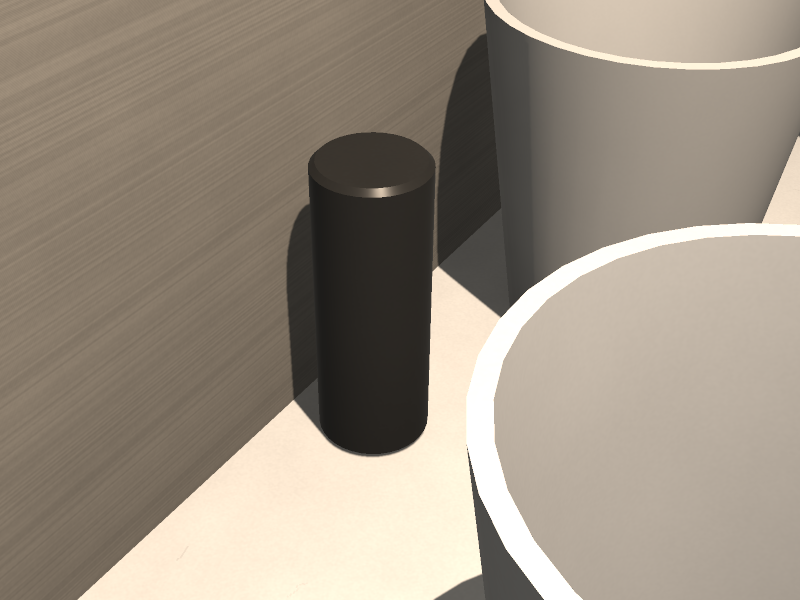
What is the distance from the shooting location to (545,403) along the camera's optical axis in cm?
14.4

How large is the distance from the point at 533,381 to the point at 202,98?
93 millimetres

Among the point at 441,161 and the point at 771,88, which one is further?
the point at 441,161

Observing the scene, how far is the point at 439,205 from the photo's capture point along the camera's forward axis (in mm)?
300

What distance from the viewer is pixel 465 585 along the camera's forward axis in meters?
0.221

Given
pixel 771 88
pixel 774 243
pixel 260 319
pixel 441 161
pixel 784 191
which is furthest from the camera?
pixel 784 191

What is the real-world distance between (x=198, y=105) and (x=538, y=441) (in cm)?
9.4

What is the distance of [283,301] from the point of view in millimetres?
247

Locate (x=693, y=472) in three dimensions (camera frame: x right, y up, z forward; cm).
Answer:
(4.5, -2.6, 16.8)

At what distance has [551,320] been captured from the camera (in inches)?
5.49

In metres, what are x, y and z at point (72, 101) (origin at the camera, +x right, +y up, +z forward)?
(-0.051, 0.031, 0.173)

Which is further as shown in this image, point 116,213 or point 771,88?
point 771,88

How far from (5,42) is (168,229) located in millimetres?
53

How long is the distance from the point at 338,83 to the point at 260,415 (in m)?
0.078

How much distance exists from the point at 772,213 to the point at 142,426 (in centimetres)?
21.0

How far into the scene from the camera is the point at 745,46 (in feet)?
0.893

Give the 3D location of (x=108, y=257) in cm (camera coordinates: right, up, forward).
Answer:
(-5.1, 0.7, 19.2)

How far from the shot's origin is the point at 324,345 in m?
0.237

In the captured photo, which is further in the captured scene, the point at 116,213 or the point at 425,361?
the point at 425,361

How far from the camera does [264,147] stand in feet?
0.726

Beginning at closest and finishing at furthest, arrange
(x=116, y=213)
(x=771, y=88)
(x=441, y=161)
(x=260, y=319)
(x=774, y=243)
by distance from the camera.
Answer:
1. (x=774, y=243)
2. (x=116, y=213)
3. (x=771, y=88)
4. (x=260, y=319)
5. (x=441, y=161)

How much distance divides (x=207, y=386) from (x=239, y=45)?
72 mm

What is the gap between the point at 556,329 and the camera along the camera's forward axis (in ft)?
0.462
